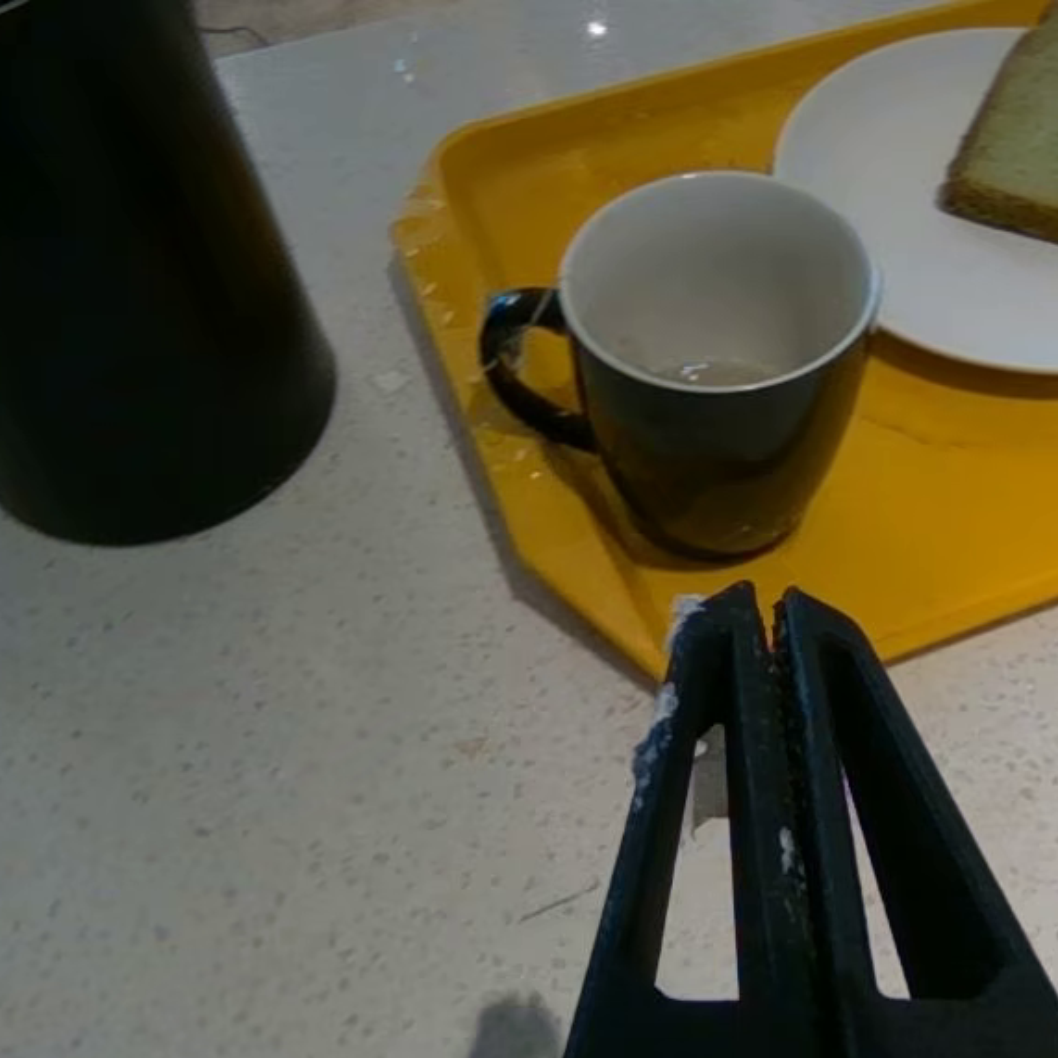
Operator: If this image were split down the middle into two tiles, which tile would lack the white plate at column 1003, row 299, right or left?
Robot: Left.
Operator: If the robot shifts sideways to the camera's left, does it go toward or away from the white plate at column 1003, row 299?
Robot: Away from.
